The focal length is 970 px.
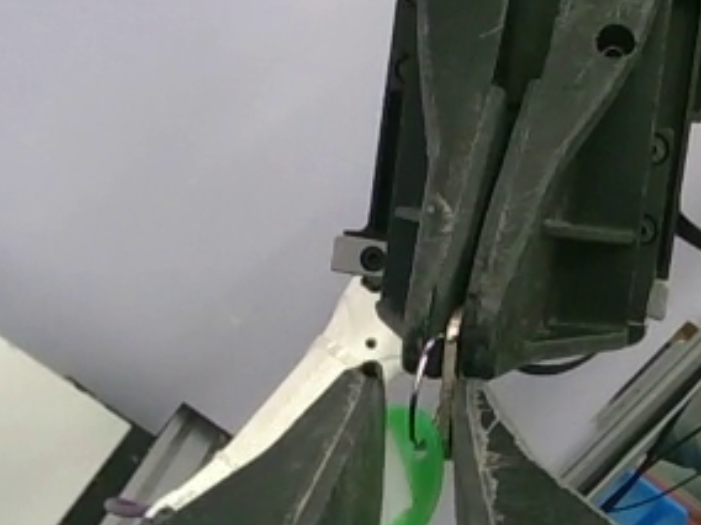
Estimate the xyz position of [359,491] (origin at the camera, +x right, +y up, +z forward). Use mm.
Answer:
(1, -27, 114)

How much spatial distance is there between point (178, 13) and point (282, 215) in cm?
16.7

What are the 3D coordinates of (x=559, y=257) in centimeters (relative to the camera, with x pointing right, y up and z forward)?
(4.4, 0.1, 20.3)

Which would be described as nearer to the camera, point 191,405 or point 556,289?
point 556,289

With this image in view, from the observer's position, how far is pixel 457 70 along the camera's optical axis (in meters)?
0.187

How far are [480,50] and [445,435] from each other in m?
0.084

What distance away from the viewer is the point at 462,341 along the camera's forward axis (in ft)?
0.470

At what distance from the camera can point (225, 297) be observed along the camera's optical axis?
801mm

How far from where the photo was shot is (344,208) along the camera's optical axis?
756 mm

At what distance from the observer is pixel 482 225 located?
162 mm

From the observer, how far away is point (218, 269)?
31.20 inches

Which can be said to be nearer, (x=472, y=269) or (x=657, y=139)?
(x=472, y=269)

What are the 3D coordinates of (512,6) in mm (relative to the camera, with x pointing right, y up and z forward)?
(33, 53, 198)

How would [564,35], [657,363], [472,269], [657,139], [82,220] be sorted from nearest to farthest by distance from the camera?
[472,269]
[564,35]
[657,139]
[657,363]
[82,220]

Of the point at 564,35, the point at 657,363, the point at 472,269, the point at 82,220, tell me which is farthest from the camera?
the point at 82,220

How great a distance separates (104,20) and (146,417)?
337mm

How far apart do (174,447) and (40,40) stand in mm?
335

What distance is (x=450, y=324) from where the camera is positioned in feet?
0.487

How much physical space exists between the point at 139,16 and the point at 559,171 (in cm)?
60.8

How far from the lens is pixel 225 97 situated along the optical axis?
2.418ft

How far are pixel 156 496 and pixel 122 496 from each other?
0.104 feet

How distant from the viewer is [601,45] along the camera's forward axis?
19.0 centimetres

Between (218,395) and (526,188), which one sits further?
(218,395)
